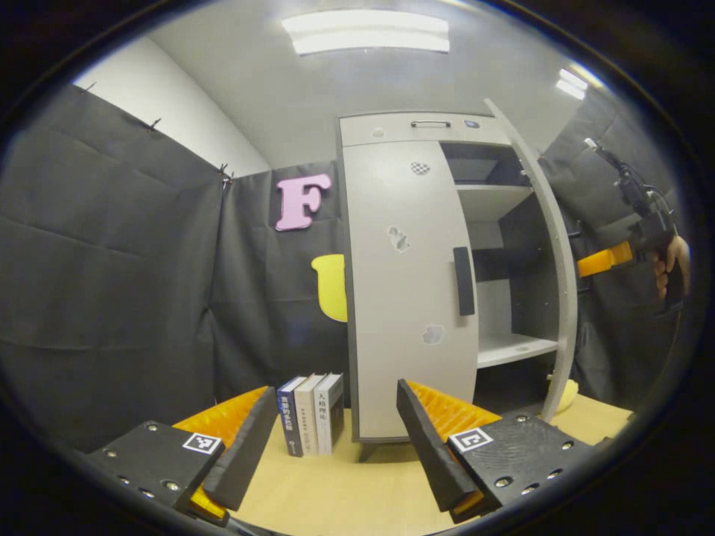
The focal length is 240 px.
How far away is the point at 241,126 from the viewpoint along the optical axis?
187.7cm

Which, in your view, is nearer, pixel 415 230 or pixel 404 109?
pixel 415 230

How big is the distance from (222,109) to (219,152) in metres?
0.658

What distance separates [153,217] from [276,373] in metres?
0.972

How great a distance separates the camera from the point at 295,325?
1.012m

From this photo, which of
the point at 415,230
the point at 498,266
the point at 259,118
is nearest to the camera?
the point at 415,230

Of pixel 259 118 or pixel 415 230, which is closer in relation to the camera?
pixel 415 230

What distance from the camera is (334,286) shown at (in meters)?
1.019

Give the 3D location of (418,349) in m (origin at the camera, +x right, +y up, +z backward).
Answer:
(0.128, -0.188, -0.452)

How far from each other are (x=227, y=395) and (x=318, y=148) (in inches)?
111.72

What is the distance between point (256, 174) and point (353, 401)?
1.356m

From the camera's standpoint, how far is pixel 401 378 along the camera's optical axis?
1.464 feet

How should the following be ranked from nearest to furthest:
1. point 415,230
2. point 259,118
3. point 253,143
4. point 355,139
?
point 415,230, point 355,139, point 259,118, point 253,143

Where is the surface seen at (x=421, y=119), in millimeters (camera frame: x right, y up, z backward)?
(201, 493, -555)

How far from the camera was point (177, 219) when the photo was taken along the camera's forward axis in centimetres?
81.5

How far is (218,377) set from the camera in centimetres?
93.6

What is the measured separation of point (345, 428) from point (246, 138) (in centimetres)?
289.0

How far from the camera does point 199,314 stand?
0.901 metres

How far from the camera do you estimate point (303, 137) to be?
2.235 metres

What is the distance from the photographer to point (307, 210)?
113.8cm

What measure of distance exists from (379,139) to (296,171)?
0.793 metres

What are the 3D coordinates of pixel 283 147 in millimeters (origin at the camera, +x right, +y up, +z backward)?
(-833, 1629, -2369)
